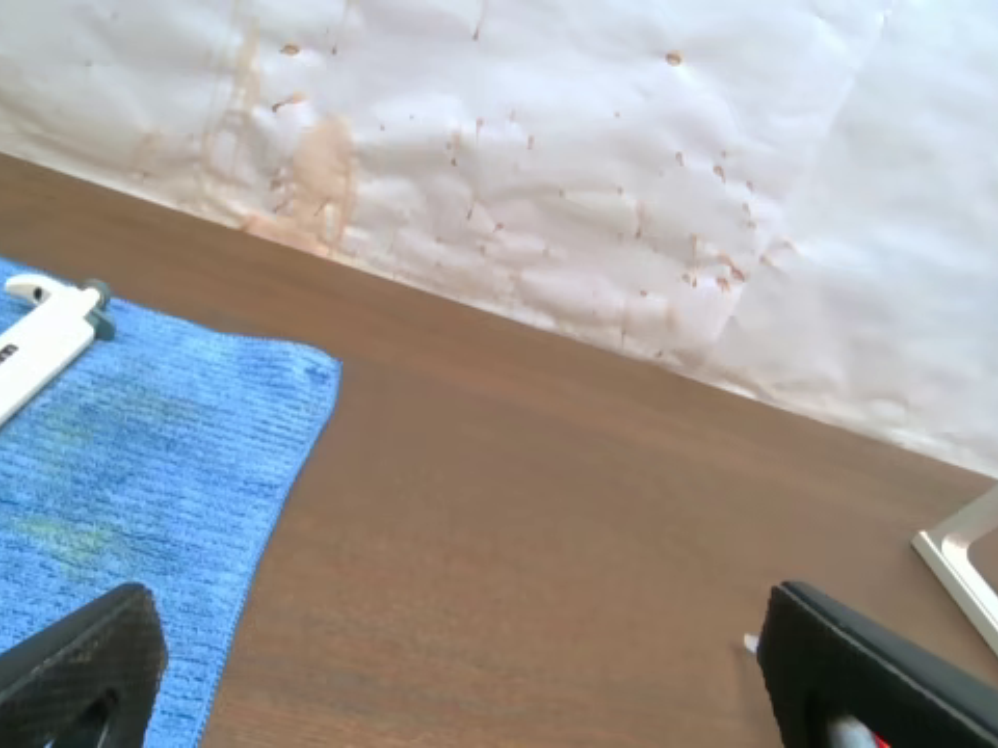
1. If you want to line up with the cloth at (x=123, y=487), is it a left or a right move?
Left.
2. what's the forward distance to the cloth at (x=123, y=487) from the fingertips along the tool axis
17.5 centimeters.
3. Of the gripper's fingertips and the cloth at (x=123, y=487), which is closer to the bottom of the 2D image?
The gripper's fingertips.
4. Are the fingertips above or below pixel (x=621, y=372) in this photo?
Below.
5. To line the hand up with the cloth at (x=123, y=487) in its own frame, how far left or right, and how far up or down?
16.1 centimeters to the left / 11.0 centimeters down.
